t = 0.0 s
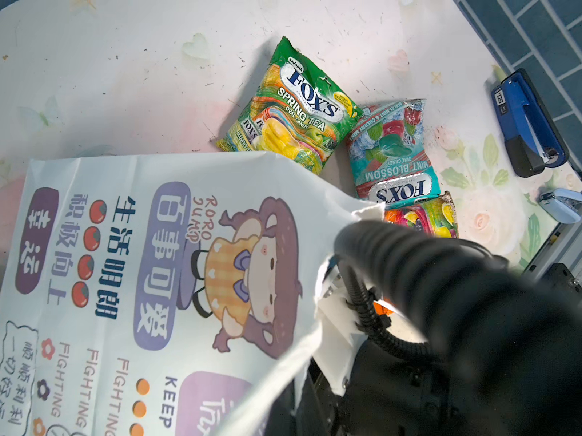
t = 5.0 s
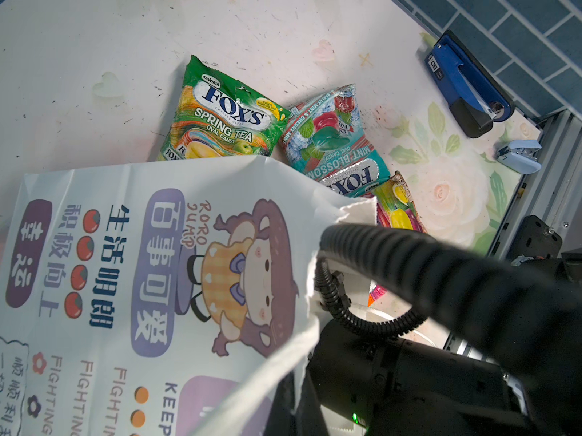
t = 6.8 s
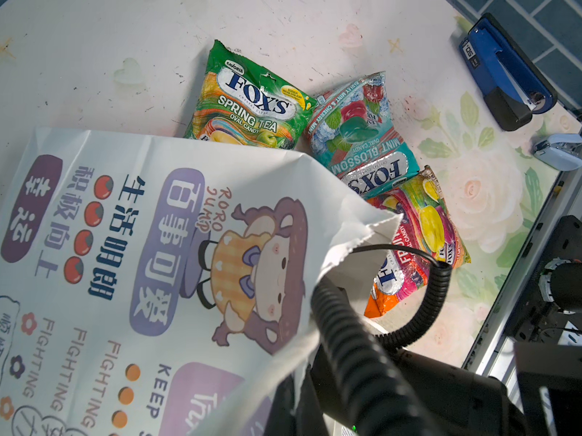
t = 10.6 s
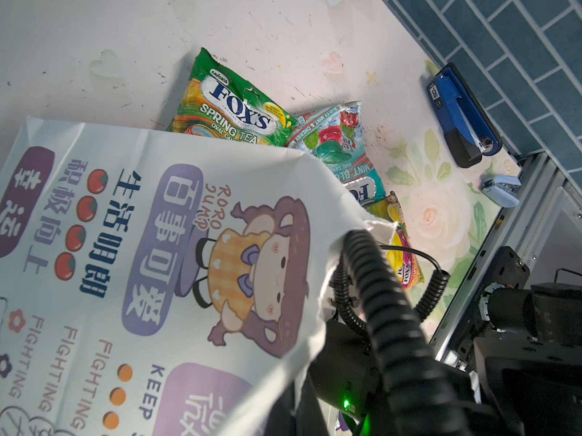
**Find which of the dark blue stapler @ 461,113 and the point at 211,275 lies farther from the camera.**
The dark blue stapler @ 461,113 is deeper.

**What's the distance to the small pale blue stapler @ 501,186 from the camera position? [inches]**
About 16.6 inches from the camera.

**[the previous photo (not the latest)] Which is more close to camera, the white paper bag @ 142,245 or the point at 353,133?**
The white paper bag @ 142,245 is closest.

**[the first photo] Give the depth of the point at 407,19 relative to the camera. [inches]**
16.1 inches or so.

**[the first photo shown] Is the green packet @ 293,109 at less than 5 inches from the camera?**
no

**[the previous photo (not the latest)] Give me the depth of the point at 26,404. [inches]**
I'd say 5.1 inches.

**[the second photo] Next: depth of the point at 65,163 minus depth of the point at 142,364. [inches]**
That's about 6.6 inches.

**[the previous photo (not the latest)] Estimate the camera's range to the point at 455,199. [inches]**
I'd say 14.1 inches.

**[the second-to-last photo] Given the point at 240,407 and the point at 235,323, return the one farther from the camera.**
The point at 235,323 is further.

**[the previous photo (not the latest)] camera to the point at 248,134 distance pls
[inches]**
That's 11.1 inches.

